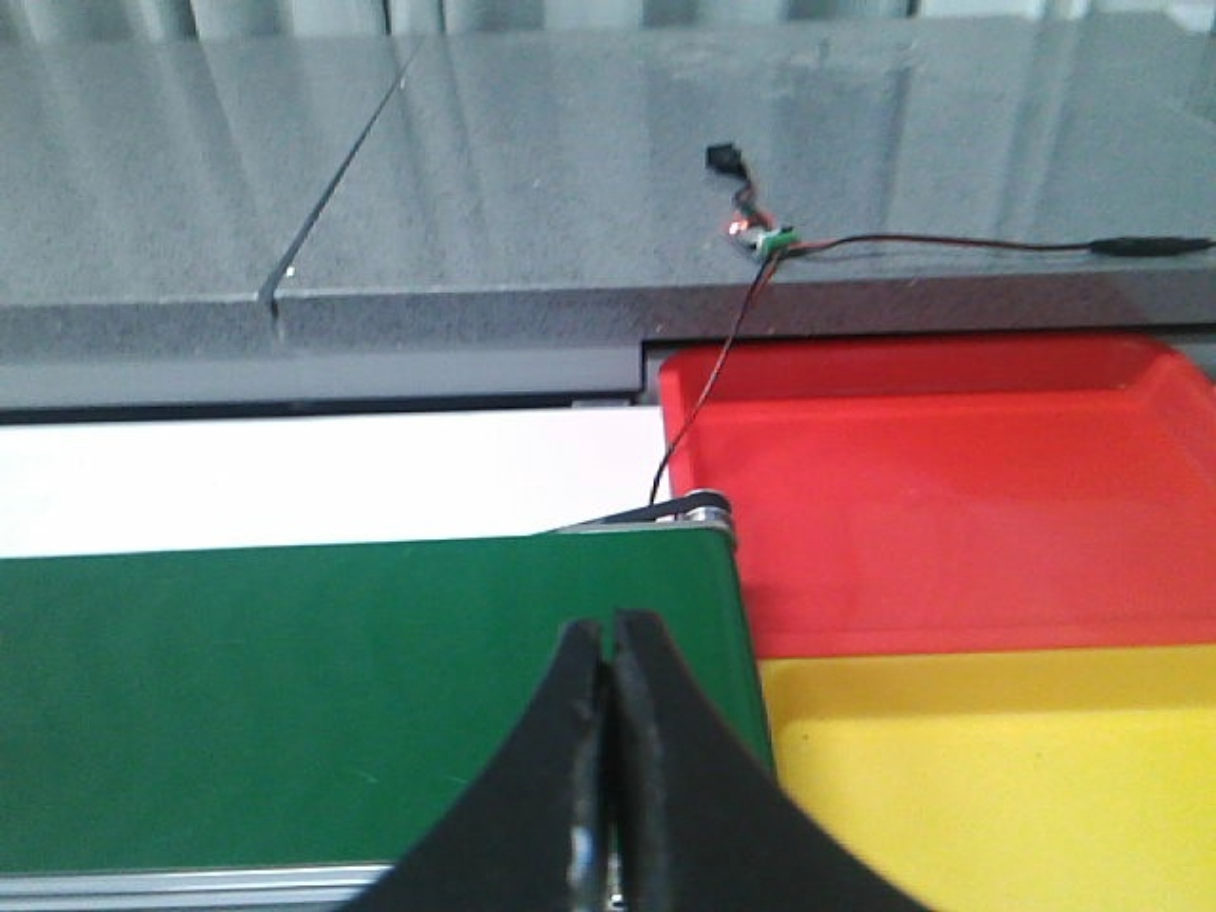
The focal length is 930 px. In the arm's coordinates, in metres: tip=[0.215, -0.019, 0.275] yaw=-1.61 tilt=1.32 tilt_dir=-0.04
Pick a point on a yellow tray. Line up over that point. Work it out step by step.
Yellow tray: at (1007, 779)
Going straight down, the gripper lands: below the picture
Offset right in the picture ~ 0.158 m
Offset up in the picture ~ 0.160 m
Picture right, in the arm's axes = (cos(yaw), sin(yaw)) = (cos(-1.61), sin(-1.61)) = (-0.039, -0.999)
Picture up, in the arm's axes = (-sin(yaw), cos(yaw)) = (0.999, -0.039)
Move = offset right * picture right + offset up * picture up = 0.158 * (-0.039, -0.999) + 0.160 * (0.999, -0.039) = (0.154, -0.164) m
Target = tip + move = (0.215, -0.019) + (0.154, -0.164) = (0.369, -0.183) m
Length of the move = sqrt(0.154**2 + (-0.164)**2) = 0.225 m
Lined up already (within 0.02 m)? 0.225 >= 0.02, so no
